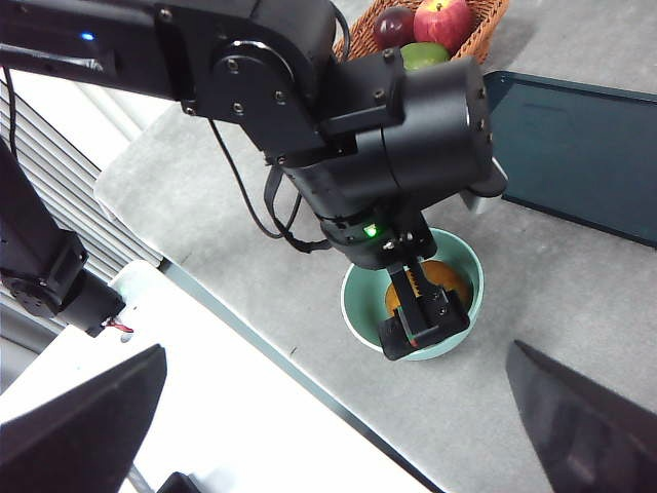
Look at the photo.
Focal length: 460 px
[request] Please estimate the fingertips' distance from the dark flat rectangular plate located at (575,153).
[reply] Distance is 422mm.
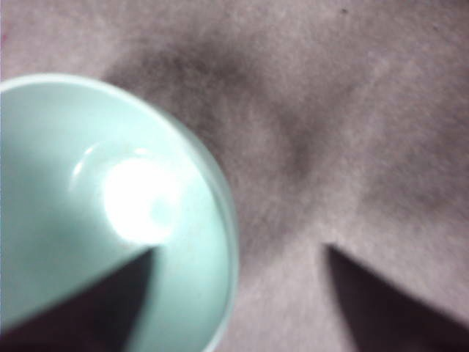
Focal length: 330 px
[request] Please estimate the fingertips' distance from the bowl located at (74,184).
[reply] Distance is 90mm.
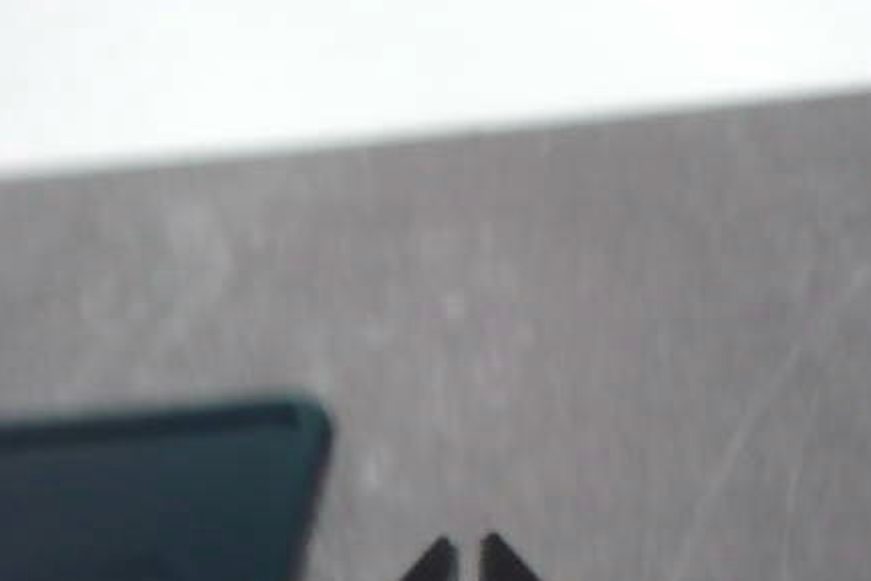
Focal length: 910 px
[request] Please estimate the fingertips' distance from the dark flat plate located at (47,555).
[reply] Distance is 288mm.
